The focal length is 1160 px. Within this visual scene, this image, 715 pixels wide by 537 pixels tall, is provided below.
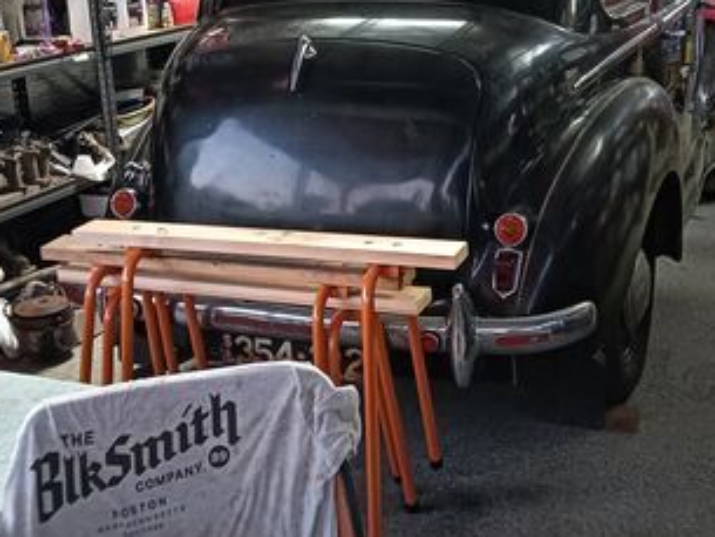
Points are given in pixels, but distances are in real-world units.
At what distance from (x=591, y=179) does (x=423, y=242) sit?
0.63 m

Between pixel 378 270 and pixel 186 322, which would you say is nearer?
pixel 378 270

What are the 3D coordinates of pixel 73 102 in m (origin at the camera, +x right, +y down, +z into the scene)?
(-1.36, -0.80, 5.54)

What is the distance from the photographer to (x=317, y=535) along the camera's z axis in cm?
165

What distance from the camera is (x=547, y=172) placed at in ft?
10.2

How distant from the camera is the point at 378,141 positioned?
10.2 ft

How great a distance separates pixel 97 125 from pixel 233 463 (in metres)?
3.75

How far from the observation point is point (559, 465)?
3408mm

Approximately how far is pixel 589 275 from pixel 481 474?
0.70m

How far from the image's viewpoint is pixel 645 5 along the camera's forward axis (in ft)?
13.2

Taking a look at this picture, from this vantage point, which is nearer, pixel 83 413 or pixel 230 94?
pixel 83 413

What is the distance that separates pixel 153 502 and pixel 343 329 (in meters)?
1.38

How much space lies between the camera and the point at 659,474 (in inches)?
130

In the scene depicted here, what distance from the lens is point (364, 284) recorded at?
2693mm

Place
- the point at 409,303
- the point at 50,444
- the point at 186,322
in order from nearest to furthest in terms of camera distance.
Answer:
the point at 50,444, the point at 409,303, the point at 186,322

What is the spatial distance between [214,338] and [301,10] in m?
1.05

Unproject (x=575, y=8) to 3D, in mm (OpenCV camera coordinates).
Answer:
(659, -786, 3452)

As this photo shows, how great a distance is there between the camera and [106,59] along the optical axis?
4981 millimetres

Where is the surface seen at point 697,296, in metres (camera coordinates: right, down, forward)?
(1.37, 0.11, 4.66)

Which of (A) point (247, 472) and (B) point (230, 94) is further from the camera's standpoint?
(B) point (230, 94)

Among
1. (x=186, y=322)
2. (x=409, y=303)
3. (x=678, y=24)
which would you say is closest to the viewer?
(x=409, y=303)

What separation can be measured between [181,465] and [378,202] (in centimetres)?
154

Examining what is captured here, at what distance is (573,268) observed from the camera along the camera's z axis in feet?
10.0
